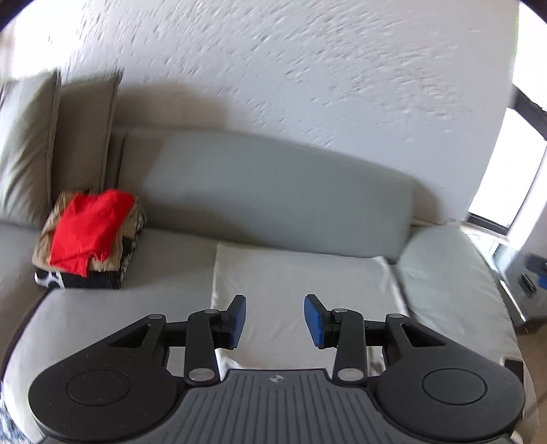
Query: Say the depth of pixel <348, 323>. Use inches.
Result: From the viewpoint of this photo, pixel <348, 323> is 3.6 in away.
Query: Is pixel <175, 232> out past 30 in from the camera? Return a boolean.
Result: false
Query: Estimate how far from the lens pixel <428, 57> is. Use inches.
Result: Seen from the camera, pixel <428, 57> lies at a depth of 13.5 in.
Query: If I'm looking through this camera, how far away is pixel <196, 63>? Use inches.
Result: The camera is separated from pixel <196, 63> by 15.0 in.
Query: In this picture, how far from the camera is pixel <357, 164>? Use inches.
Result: The camera is separated from pixel <357, 164> by 18.3 in.
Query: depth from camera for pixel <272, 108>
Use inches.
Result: The camera sees pixel <272, 108> at a depth of 17.4 in.
